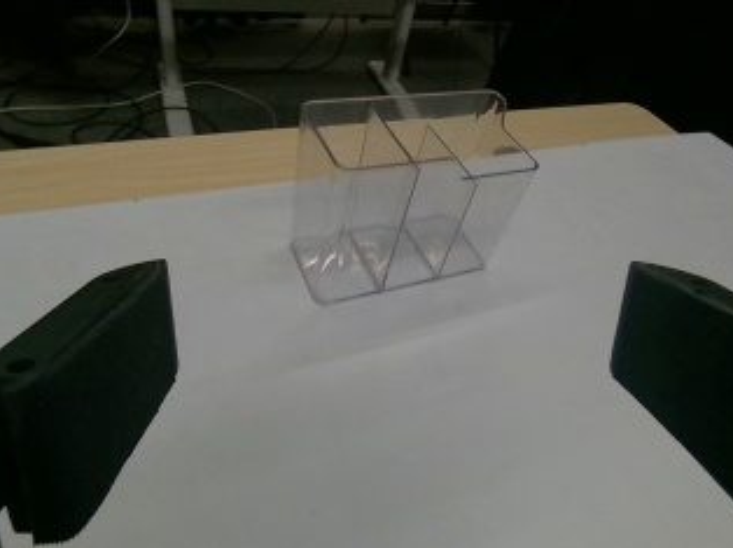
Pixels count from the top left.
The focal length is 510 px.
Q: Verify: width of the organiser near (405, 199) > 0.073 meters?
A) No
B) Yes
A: B
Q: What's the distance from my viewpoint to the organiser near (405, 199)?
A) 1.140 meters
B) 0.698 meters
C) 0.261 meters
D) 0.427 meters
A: C
